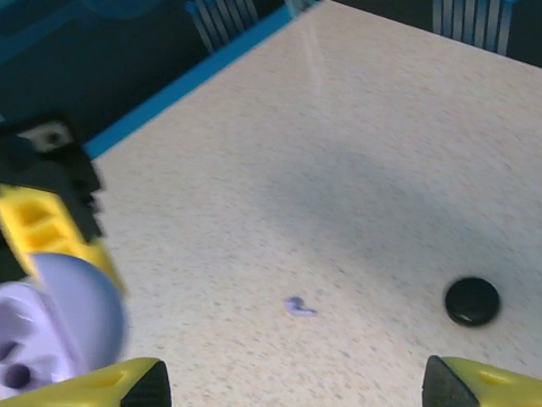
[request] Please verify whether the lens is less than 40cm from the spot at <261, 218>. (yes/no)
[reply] No
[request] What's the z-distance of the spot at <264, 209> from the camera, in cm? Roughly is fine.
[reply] 56
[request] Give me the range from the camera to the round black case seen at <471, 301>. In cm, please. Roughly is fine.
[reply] 39
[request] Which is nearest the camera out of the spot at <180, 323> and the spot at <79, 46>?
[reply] spot at <180, 323>
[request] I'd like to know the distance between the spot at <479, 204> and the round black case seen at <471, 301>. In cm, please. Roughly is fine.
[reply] 13
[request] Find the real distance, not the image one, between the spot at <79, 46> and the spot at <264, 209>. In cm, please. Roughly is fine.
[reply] 42
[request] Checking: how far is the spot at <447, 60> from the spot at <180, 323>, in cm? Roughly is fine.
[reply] 51
